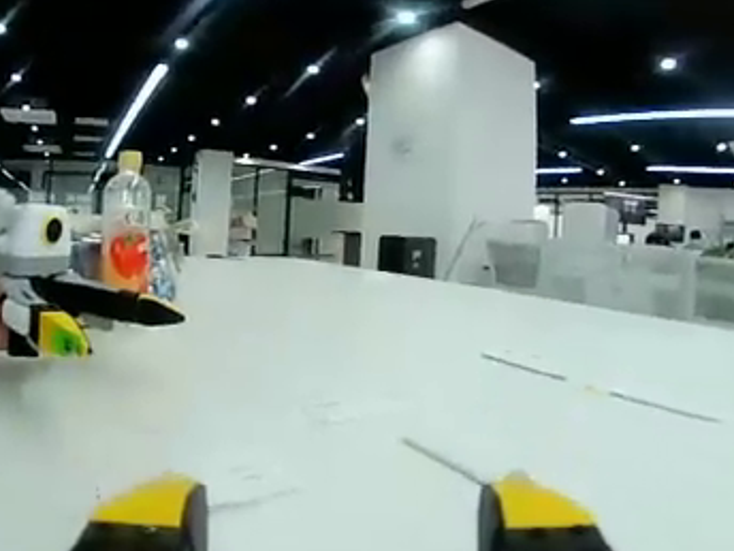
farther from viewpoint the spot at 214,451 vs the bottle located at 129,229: bottle located at 129,229
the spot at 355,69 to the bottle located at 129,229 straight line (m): 3.98
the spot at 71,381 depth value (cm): 32
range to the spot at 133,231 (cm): 48
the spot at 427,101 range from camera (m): 3.04
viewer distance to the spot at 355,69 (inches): 156
